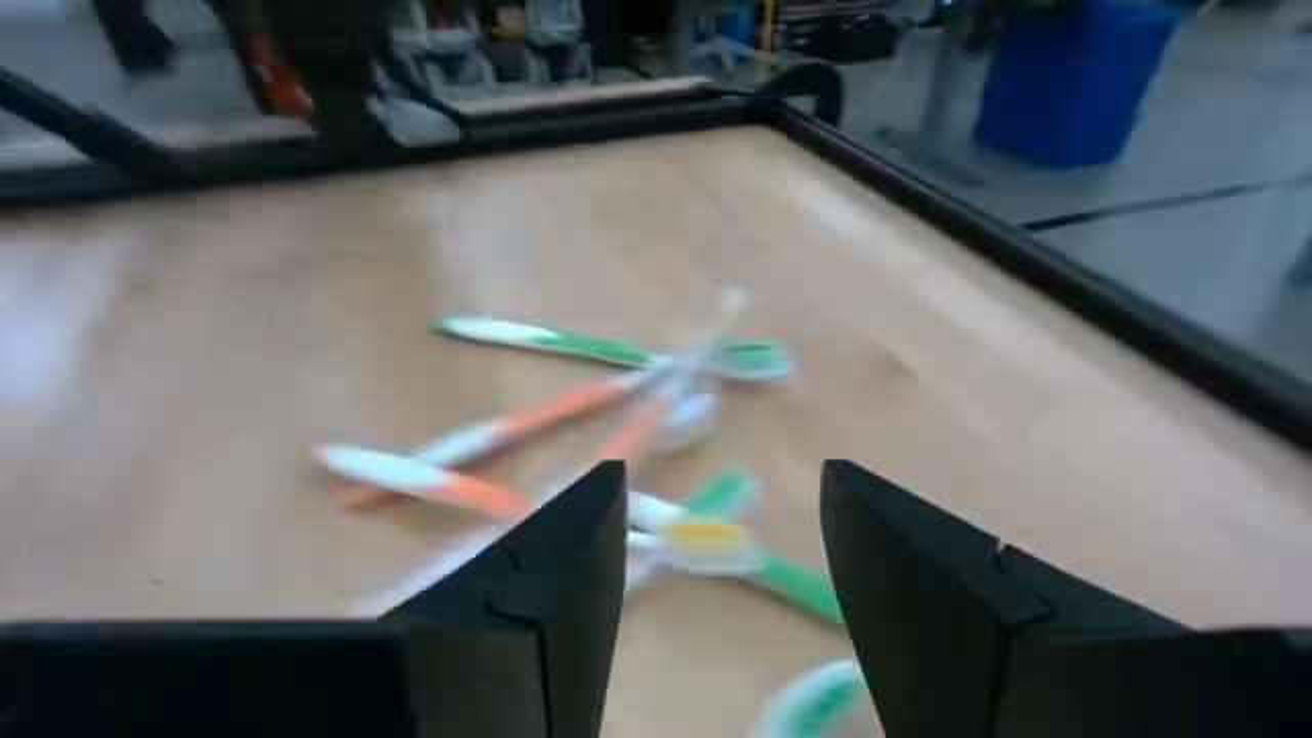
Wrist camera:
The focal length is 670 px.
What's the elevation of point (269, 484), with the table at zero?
It's 0.0 inches up.
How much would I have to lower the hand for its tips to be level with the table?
The tips are 4.5 inches up.
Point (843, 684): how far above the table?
It's 0.7 inches up.
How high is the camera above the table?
It's 7.6 inches up.
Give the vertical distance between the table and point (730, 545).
It's 1.1 inches up.
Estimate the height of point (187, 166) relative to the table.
Its height is 0.9 inches.
